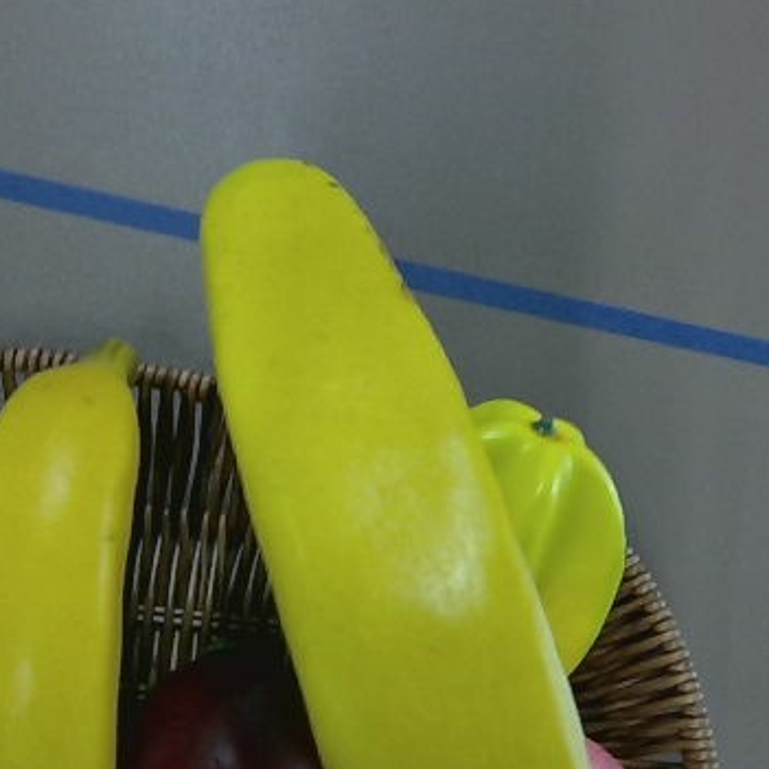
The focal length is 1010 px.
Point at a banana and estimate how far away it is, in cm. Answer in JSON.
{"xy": [434, 684], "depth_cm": 13.3}
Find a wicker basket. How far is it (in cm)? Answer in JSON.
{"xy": [196, 581], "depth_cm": 30.5}
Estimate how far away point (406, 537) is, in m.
0.140
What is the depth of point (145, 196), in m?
0.348
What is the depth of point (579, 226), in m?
0.377
